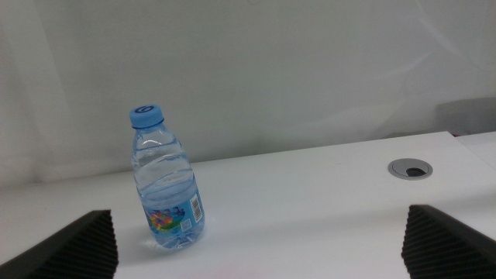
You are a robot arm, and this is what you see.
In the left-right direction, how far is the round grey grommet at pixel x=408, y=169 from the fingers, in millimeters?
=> right: 217
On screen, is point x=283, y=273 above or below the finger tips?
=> below
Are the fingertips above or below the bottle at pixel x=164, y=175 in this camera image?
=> below
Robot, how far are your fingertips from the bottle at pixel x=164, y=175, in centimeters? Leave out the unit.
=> 26.4
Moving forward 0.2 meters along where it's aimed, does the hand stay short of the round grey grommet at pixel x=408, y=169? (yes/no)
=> yes
